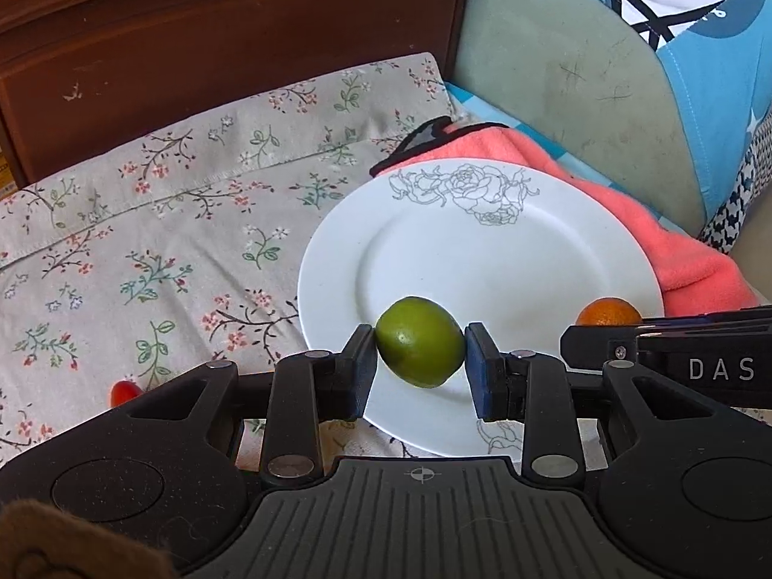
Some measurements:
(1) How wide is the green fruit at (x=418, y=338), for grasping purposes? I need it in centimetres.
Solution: 2.9 centimetres
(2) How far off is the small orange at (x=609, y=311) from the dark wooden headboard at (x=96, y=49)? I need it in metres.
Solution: 0.354 metres
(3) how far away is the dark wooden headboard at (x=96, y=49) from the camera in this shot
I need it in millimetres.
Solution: 236 millimetres
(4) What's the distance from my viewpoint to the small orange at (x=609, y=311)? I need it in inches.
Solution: 7.3 inches
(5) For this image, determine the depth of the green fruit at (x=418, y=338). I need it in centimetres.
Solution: 13.6 centimetres
